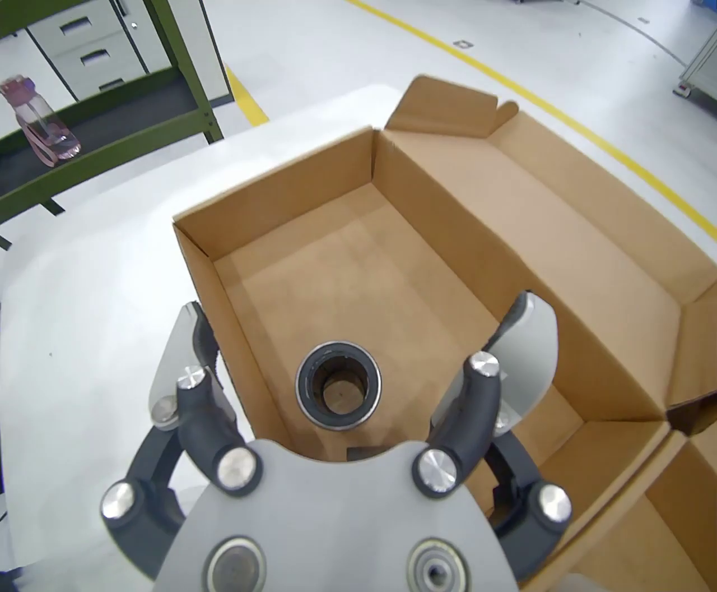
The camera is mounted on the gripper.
**Need depth of the bushing seen at (x=339, y=386) from the camera. Use meters. Just the number.**
0.217

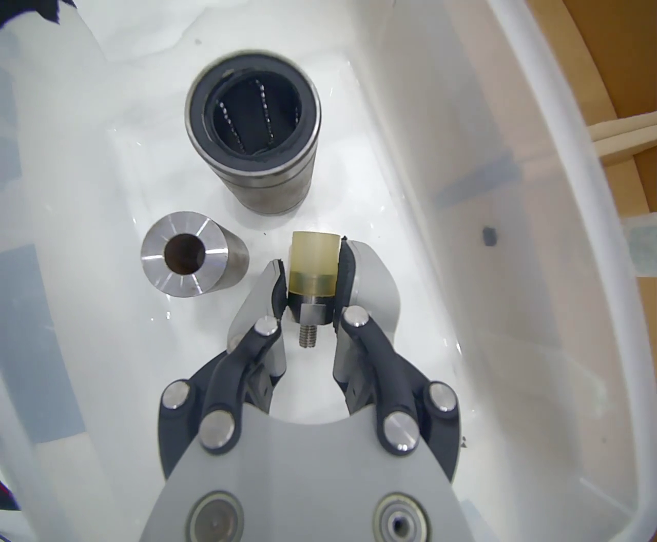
**Need depth of the larger dark linear bearing seen at (x=253, y=128) from the camera. Use meters. Just the number.**
0.121

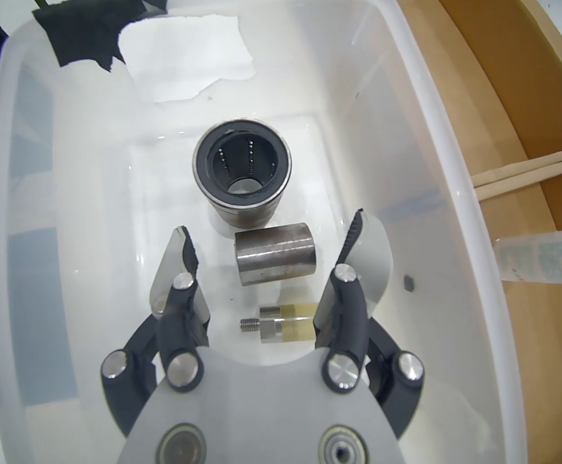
**Need depth of the black-lined steel linear bearing seen at (x=242, y=170) from the camera. Use meters. Just the number.**
0.155

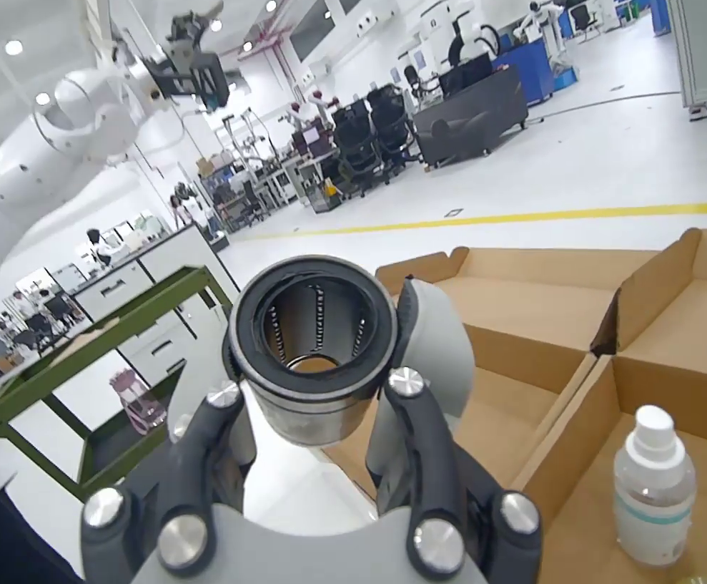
**Need depth of the spot at (x=587, y=331) from the camera. Use meters. Just the number.**
0.326

